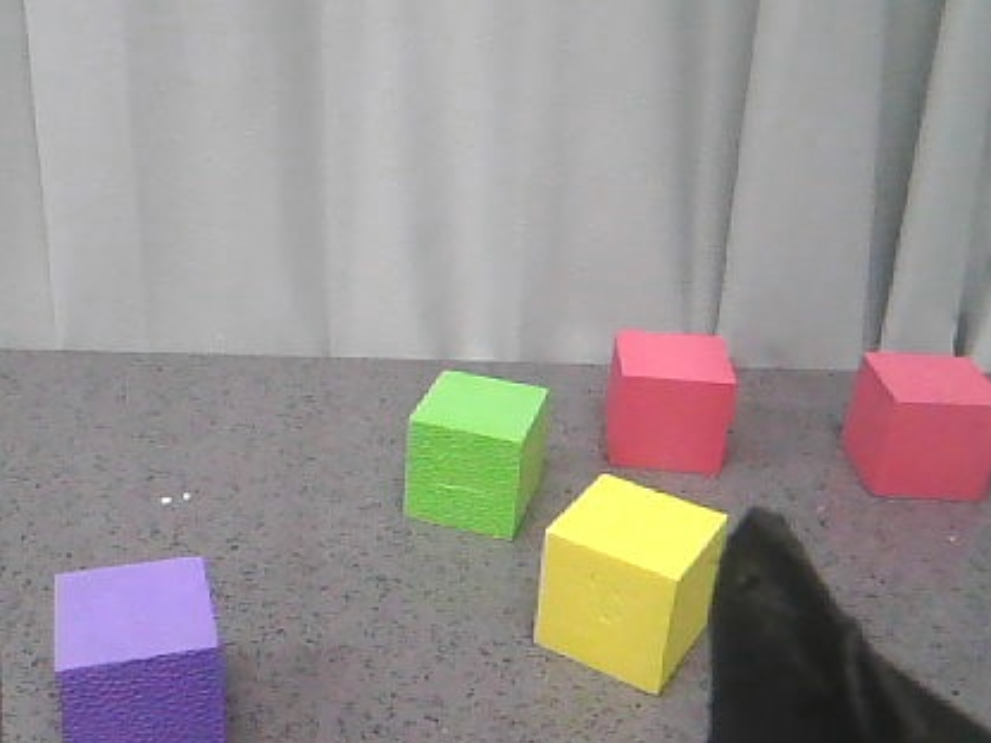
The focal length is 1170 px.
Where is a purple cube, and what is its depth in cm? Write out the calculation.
Position in the image: (136, 641)
Endpoints: (57, 683), (222, 663)
Apparent size = sqrt((222 - 57)^2 + (683 - 663)^2) = 166 px
True size ≈ 6.0 cm
Distance = focal length * true size / apparent size = 1170 * 6.0 / 166 = 42.3 cm
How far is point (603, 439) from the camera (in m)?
0.696
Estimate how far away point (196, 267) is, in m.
0.766
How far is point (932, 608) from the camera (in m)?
0.562
